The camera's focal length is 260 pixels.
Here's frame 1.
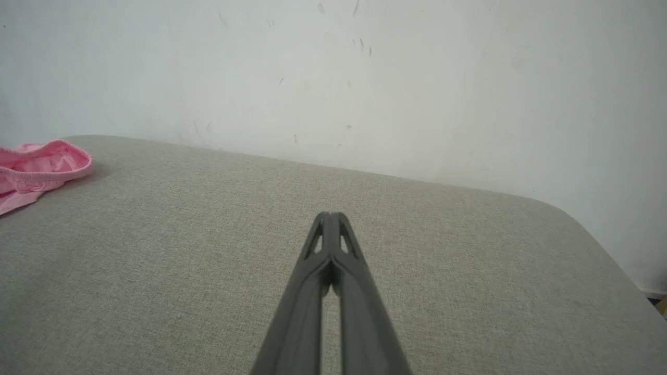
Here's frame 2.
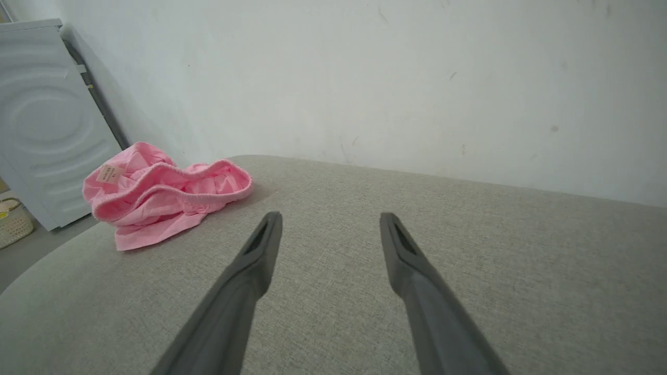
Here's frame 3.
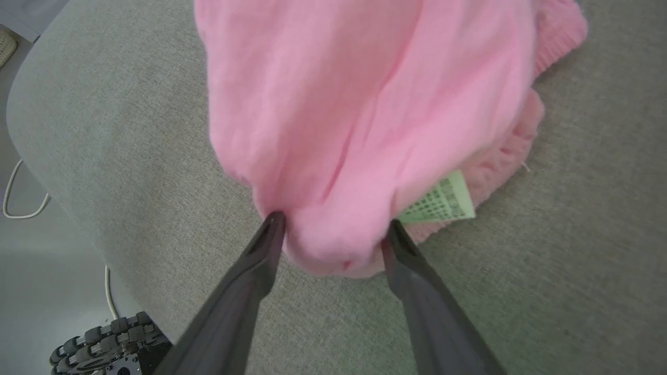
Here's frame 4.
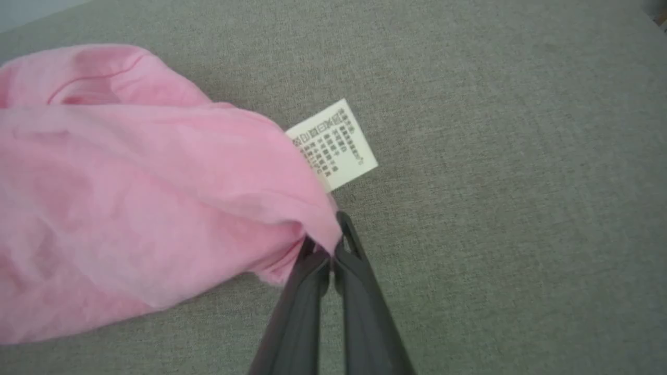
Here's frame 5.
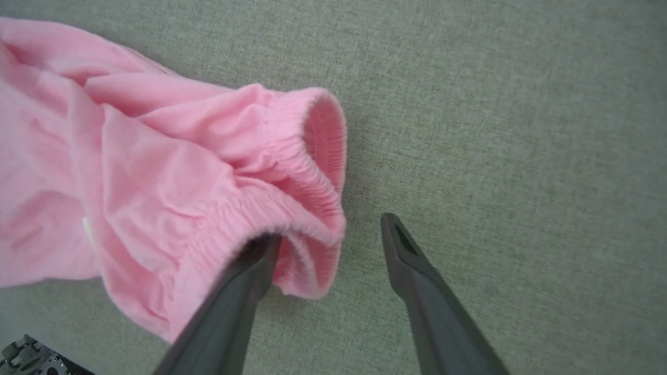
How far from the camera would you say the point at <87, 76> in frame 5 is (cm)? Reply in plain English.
The camera's distance to the point at <87, 76> in frame 5 comes out to 13.1 centimetres.
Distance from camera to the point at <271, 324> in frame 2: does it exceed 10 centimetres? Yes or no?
Yes.
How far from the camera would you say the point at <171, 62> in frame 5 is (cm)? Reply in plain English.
The point at <171, 62> in frame 5 appears at a camera distance of 14.7 centimetres.
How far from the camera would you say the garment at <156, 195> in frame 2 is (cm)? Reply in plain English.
The garment at <156, 195> in frame 2 lies at roughly 31.8 centimetres from the camera.
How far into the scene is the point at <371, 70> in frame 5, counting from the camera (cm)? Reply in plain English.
The estimated depth of the point at <371, 70> in frame 5 from the camera is 13.6 centimetres.
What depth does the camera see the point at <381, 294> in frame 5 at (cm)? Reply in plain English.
The point at <381, 294> in frame 5 appears at a camera distance of 13.1 centimetres.
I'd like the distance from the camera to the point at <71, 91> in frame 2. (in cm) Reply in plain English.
The camera's distance to the point at <71, 91> in frame 2 comes out to 118.4 centimetres.
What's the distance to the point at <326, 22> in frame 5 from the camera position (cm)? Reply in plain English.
The z-distance from the camera to the point at <326, 22> in frame 5 is 14.1 centimetres.
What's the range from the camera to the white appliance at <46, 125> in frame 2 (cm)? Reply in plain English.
The z-distance from the camera to the white appliance at <46, 125> in frame 2 is 113.0 centimetres.
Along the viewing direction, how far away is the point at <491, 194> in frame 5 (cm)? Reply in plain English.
The point at <491, 194> in frame 5 is at a depth of 12.7 centimetres.
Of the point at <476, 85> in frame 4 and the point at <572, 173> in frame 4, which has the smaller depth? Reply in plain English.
Looking at the point at <476, 85> in frame 4 and the point at <572, 173> in frame 4, what sits nearer the lens is the point at <572, 173> in frame 4.
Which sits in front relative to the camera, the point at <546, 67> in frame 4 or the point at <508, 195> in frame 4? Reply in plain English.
Between the point at <546, 67> in frame 4 and the point at <508, 195> in frame 4, the lens is nearest to the point at <508, 195> in frame 4.
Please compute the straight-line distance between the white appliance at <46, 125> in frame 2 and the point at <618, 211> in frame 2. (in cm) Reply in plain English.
The distance from the white appliance at <46, 125> in frame 2 to the point at <618, 211> in frame 2 is 187.3 centimetres.
